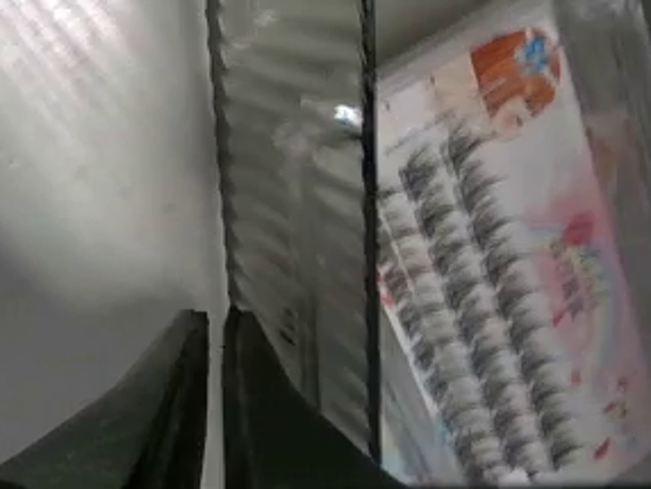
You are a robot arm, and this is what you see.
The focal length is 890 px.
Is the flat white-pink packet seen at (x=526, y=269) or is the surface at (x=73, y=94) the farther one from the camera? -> The flat white-pink packet seen at (x=526, y=269)
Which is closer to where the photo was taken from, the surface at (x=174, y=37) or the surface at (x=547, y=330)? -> The surface at (x=174, y=37)
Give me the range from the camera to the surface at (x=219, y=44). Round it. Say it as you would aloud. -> Fifteen centimetres
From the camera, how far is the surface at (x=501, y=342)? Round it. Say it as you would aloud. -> Seventeen centimetres
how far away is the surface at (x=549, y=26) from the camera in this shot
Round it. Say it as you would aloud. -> Fifteen centimetres
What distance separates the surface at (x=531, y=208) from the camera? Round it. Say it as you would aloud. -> Sixteen centimetres
